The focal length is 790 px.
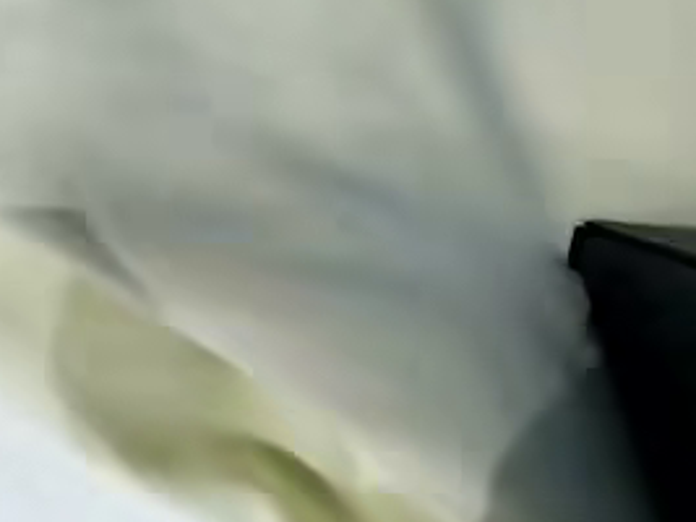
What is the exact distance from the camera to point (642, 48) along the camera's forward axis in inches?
3.80

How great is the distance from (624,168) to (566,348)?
0.022 metres

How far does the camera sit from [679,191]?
93mm

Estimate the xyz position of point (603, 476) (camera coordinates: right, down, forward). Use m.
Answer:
(0.026, 0.022, 0.087)

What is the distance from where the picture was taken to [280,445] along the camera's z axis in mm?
93

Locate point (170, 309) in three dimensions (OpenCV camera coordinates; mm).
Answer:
(-23, 6, 98)

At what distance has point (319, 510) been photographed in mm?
89

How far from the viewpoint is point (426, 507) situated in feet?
0.282

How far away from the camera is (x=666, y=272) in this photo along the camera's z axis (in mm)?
80

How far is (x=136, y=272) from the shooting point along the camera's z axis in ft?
0.329

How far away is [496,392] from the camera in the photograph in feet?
0.292

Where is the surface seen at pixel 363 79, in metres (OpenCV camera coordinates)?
(0.002, -0.023, 0.101)

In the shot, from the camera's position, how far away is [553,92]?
9.7 cm
